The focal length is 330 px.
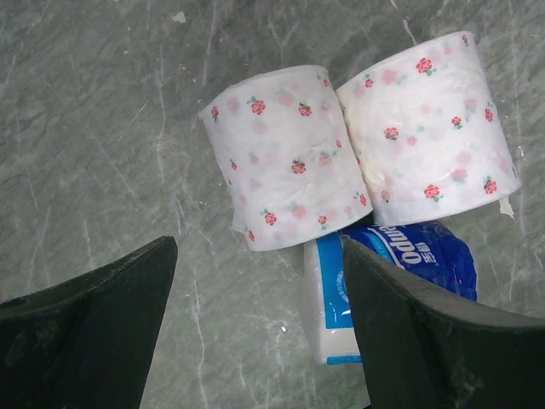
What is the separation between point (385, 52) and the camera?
1.030 feet

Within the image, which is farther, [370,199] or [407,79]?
[370,199]

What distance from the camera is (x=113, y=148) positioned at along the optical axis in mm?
336

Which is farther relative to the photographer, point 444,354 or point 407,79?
point 407,79

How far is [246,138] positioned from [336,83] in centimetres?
14.3

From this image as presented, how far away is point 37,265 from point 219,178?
217 mm

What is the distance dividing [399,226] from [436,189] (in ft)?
0.154

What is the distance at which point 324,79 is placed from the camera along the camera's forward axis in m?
0.241

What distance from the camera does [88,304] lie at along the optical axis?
0.081 metres

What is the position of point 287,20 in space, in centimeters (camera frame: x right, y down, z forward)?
(1.5, -17.8, 31.7)

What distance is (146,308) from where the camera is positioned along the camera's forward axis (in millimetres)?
116

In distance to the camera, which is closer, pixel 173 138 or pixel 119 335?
pixel 119 335

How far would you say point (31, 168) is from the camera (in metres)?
0.343

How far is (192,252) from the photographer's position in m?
0.339

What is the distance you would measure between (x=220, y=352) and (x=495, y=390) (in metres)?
0.331

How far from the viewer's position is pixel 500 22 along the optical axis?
306 mm

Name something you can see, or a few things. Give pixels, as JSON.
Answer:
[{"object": "blue-wrapped roll", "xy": [400, 264]}]

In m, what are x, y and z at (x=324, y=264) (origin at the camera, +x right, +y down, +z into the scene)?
(0.038, 0.041, 0.236)
